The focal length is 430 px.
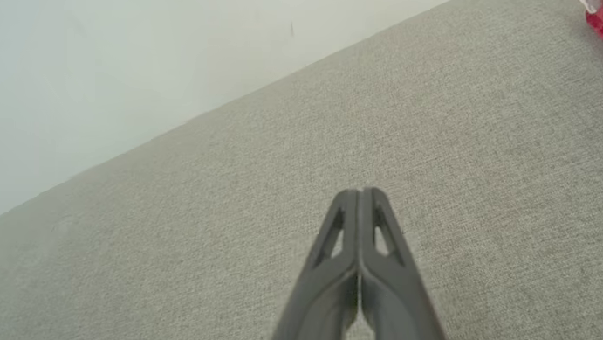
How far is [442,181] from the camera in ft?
0.738

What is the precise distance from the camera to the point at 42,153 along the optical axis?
0.793 meters

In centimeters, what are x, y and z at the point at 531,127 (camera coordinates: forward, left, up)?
(21.8, -12.5, 2.4)

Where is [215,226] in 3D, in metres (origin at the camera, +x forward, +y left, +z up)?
(0.304, 0.057, -0.039)

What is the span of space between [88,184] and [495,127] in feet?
1.409

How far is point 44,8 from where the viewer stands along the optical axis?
64.7 cm

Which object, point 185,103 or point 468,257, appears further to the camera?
point 185,103

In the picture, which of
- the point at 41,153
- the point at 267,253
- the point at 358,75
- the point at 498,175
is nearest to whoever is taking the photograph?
the point at 498,175

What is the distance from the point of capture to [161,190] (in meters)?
0.388

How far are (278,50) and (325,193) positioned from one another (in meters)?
0.430

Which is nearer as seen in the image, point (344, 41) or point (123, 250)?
point (123, 250)

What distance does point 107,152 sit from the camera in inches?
30.86

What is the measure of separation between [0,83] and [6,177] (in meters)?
0.189

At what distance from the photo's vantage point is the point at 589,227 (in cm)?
16.5

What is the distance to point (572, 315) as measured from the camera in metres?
0.147

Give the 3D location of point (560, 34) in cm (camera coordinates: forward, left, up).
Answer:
(26.5, -17.2, 9.2)

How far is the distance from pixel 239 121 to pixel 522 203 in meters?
0.296

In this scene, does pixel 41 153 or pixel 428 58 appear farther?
pixel 41 153

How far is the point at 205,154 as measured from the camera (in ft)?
1.321

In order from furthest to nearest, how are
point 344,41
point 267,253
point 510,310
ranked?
1. point 344,41
2. point 267,253
3. point 510,310

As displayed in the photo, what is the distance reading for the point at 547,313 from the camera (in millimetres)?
153

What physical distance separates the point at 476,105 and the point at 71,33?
0.610m

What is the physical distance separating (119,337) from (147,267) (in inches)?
1.97
